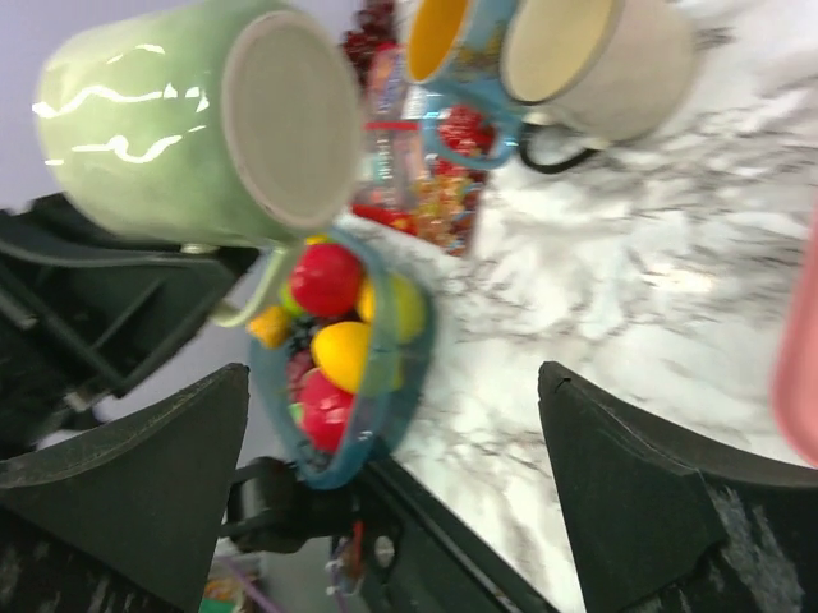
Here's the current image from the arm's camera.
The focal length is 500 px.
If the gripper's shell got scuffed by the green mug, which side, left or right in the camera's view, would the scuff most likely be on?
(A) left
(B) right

A

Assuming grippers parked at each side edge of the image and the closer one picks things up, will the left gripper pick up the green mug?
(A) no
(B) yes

B

